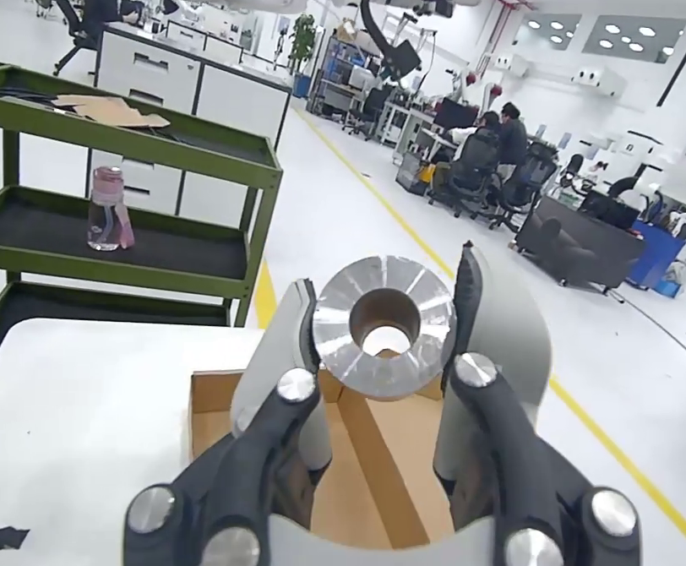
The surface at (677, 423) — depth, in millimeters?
Around 1736 mm.

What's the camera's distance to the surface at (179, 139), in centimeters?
The depth is 106.6 cm.

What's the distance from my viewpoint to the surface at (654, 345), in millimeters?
The surface at (654, 345) sits about 2425 mm away.

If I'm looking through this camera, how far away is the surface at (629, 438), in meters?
That's 1.562 m.

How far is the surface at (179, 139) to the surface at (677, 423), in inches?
My estimate is 95.2 in.

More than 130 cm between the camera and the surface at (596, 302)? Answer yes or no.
yes

